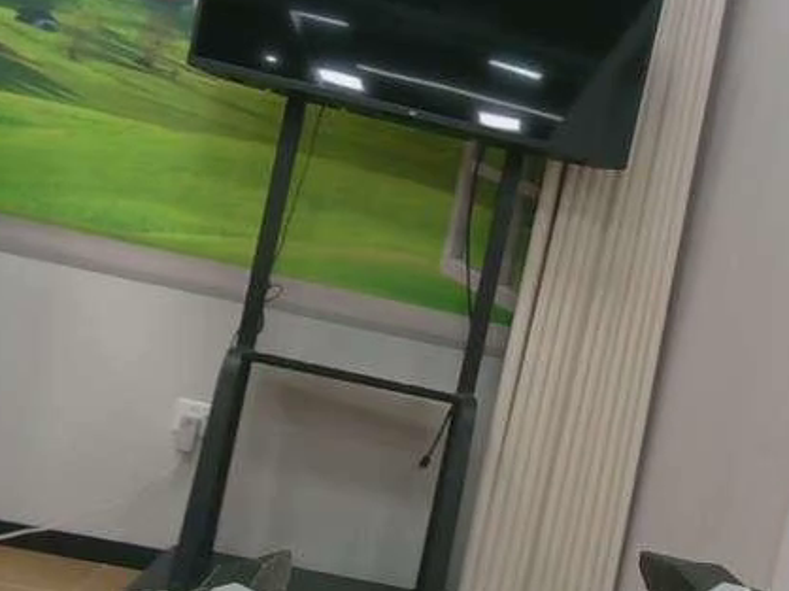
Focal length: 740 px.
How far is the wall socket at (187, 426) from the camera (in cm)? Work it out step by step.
True size: about 12.6 cm
Edge pixels: (181, 452), (194, 400)
Size in pixels = sqrt((194 - 181)^2 + (452 - 400)^2) = 54 px
Depth = focal length * true size / size in pixels = 740 * 12.6 / 54 = 172.7 cm
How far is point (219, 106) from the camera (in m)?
1.742
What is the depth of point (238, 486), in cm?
181.2
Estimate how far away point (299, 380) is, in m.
1.800
